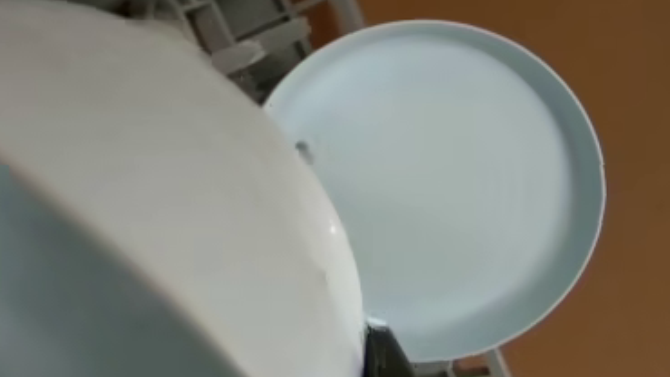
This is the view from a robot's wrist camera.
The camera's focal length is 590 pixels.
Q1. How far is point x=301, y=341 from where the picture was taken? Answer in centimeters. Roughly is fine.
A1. 7 cm

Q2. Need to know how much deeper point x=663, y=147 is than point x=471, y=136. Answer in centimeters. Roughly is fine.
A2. 13 cm

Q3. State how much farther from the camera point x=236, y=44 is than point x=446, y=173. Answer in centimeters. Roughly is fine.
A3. 7 cm

